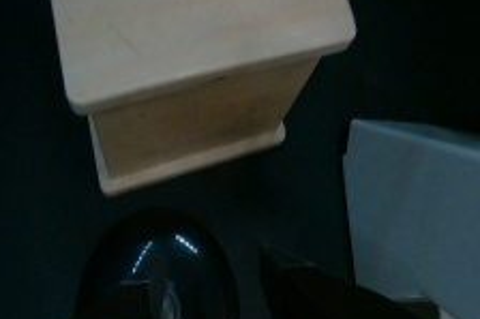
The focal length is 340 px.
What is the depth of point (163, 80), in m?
0.154
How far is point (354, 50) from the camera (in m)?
0.308
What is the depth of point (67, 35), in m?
0.151
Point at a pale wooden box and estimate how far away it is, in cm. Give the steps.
Position in the image: (200, 43)
Edges: (63, 67), (351, 21)
Span in the image = √((351 − 63)² + (67 − 21)²) = 292 px
Actual span ≈ 14.4 cm
Distance from the camera = focal length × actual span ÷ span in the image = 340 × 14.4 ÷ 292 = 16.8 cm
